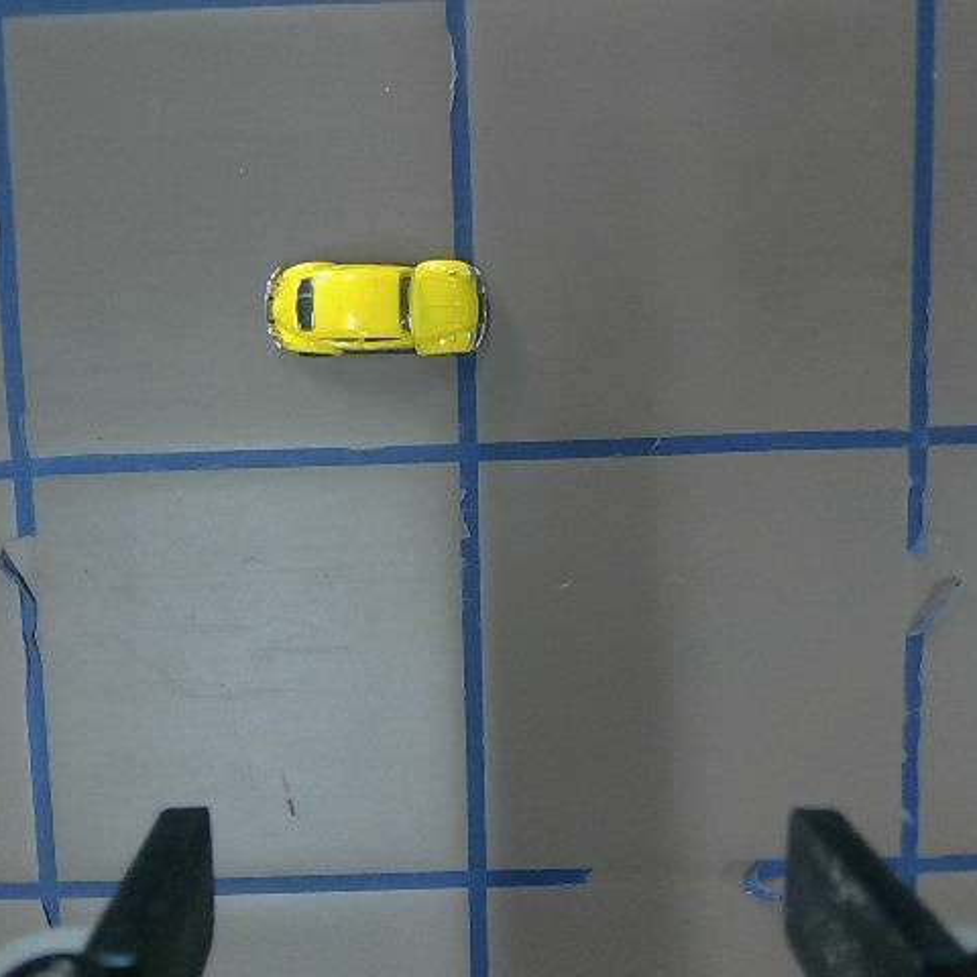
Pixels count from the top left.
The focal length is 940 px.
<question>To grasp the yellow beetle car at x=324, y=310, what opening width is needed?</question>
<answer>4.2 cm</answer>
